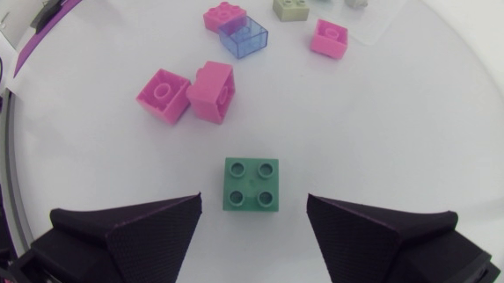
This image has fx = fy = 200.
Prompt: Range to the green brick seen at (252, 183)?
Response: Around 11.2 centimetres.

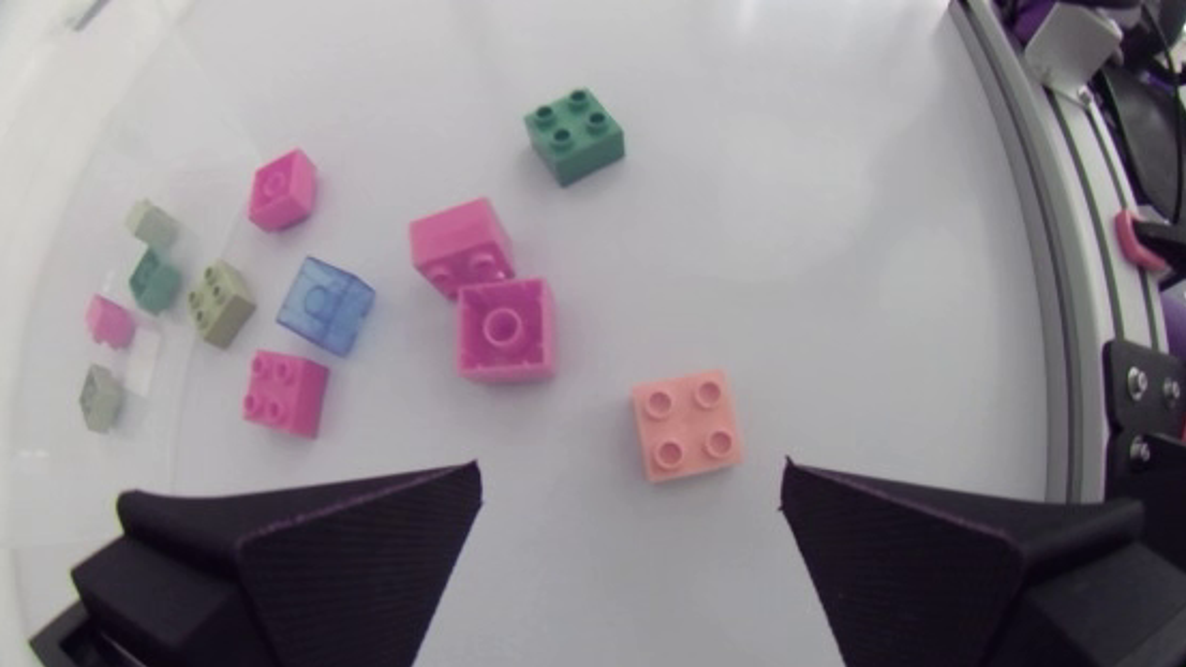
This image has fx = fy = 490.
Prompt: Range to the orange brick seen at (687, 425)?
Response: Around 15.2 centimetres.

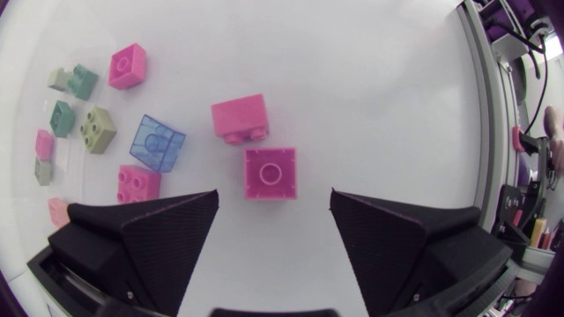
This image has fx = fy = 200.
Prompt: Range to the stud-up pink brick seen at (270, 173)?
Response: Around 12.2 centimetres.

